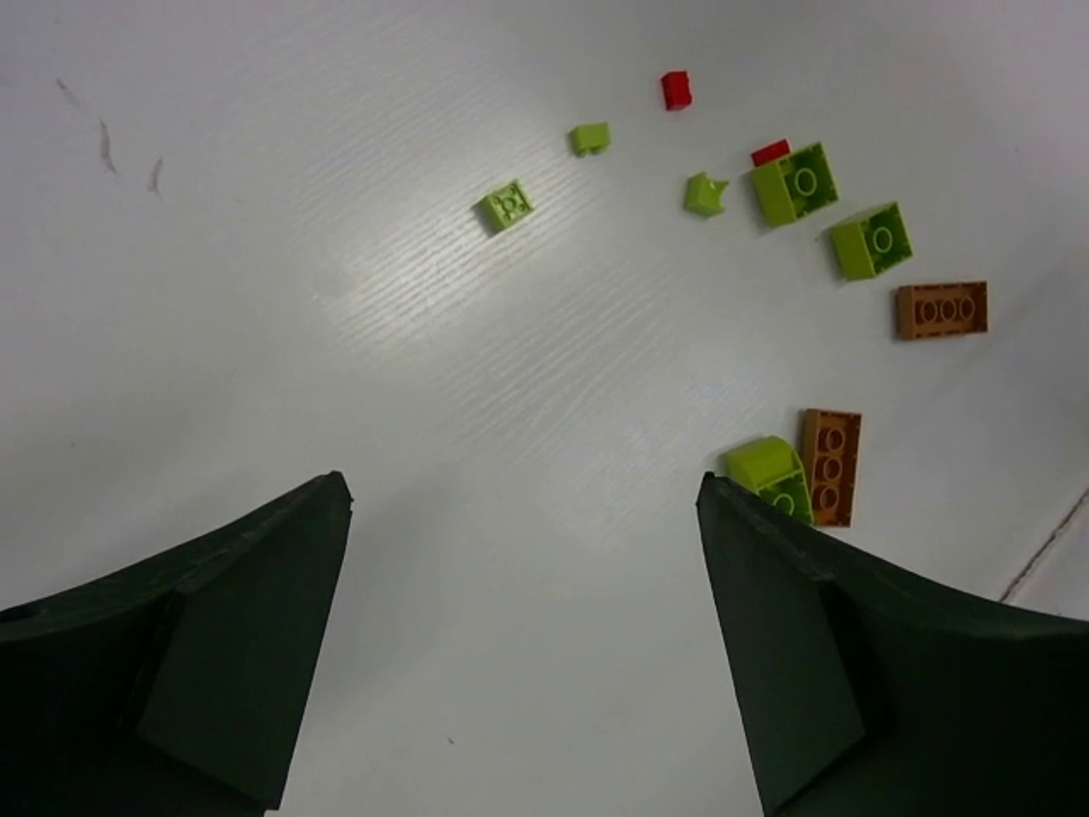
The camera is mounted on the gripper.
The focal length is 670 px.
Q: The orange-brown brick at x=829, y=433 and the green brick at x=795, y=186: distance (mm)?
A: 130
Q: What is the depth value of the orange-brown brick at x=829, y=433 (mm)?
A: 358
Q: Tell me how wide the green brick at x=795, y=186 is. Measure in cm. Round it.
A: 4
